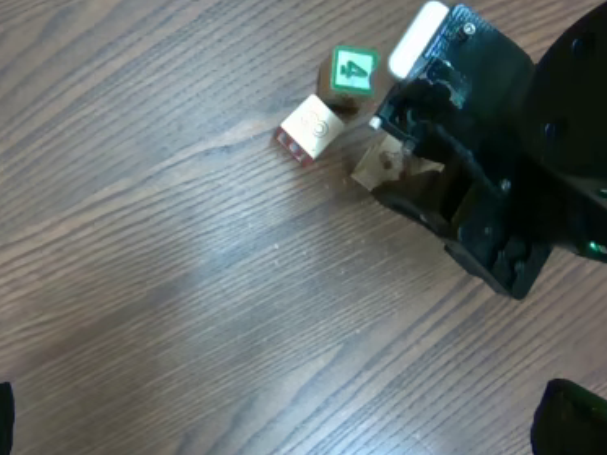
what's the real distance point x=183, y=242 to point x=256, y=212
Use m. 0.053 metres
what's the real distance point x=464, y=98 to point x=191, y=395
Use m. 0.242 metres
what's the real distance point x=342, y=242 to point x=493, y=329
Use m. 0.126 metres
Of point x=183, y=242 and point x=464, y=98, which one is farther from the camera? point x=183, y=242
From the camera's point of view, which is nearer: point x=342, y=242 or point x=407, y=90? point x=407, y=90
